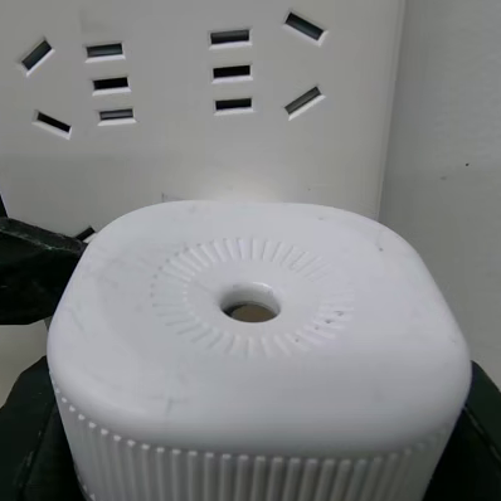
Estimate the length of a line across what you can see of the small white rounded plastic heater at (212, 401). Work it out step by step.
Physical span ≈ 5.0 cm
Edge pixels: (57, 397), (459, 408)
Span in the image = √((459 − 57)² + (408 − 397)²) = 402 px
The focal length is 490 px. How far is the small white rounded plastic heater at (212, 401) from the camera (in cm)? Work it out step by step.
Distance from the camera = focal length × physical span / span in the image = 490 × 5.0 / 402 = 6.1 cm
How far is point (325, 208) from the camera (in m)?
0.087
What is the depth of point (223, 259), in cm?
7.7
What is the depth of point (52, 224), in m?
0.126
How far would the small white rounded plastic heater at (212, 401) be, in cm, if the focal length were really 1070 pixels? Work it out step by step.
Distance from the camera = focal length × physical span / span in the image = 1070 × 5.0 / 402 = 13.3 cm
